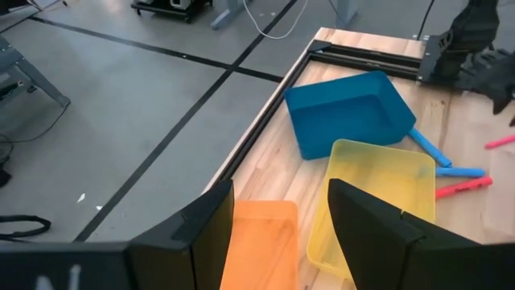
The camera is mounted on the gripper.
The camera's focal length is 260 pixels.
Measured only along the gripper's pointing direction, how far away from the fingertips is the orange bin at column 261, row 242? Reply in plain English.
Close to 315 mm.
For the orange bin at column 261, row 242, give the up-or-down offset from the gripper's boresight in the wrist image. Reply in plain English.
Go 291 mm down.
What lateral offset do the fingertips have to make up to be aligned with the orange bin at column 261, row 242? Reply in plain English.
Just about 7 mm left.
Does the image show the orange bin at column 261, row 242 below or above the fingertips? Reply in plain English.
In the image, the orange bin at column 261, row 242 is below the fingertips.
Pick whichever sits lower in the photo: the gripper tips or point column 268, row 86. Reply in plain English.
In the photo, the gripper tips appear lower than point column 268, row 86.
